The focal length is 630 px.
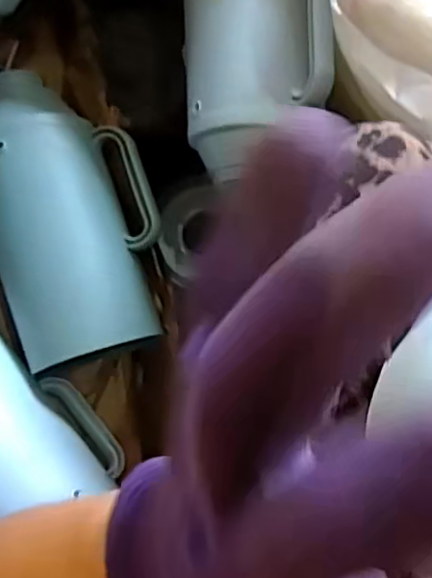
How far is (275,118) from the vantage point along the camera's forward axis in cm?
64.1

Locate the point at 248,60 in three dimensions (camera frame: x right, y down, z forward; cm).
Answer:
(3.8, -22.8, 64.1)

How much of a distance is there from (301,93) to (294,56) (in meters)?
0.036

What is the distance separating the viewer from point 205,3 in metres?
0.663

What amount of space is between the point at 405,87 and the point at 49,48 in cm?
54.5

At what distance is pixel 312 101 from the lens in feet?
2.054

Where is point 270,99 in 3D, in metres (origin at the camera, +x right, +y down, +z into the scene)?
(0.060, -0.189, 0.637)

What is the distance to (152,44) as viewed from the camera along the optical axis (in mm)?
807

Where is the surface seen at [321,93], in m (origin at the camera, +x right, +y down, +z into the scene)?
(0.108, -0.192, 0.619)

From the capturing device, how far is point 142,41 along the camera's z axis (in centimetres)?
80.1

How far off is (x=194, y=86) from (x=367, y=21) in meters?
0.235

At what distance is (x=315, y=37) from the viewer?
607 millimetres

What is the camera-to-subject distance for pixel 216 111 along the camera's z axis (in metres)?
0.658

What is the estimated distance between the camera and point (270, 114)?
25.23 inches

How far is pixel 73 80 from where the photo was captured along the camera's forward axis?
84.1 cm
